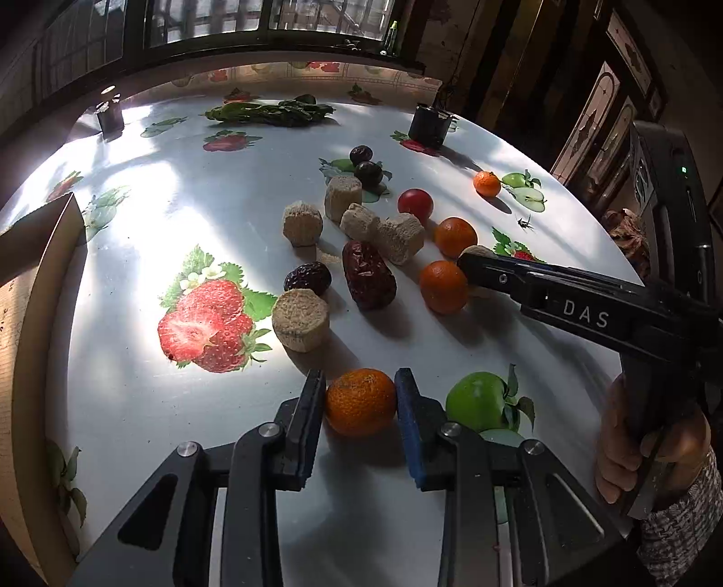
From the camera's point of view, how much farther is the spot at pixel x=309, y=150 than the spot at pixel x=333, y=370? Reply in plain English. Roughly 141 millimetres.
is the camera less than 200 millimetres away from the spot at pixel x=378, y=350 Yes
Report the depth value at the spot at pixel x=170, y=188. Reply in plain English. 200 millimetres from the camera.
